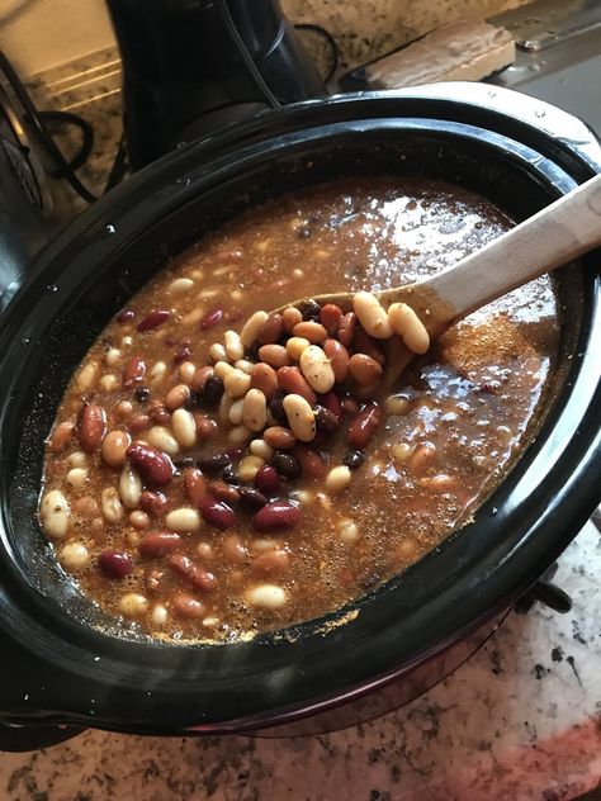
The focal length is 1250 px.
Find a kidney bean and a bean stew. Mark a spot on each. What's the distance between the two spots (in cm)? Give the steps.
Kidney bean: at (364, 426), depth ≈ 44.6 cm
Bean stew: at (290, 415), depth ≈ 44.7 cm
Gap across the image ≈ 2.7 cm
Depth gap = 44.7 - 44.6 = 0.1 cm
Distance = √(gap across the image² + depth gap²) = √(2.7² + 0.1²) = 2.7 cm
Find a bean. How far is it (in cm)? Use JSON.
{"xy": [317, 369], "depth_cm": 45.3}
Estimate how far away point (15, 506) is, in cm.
45.8
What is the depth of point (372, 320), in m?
0.458
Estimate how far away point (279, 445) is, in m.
0.450
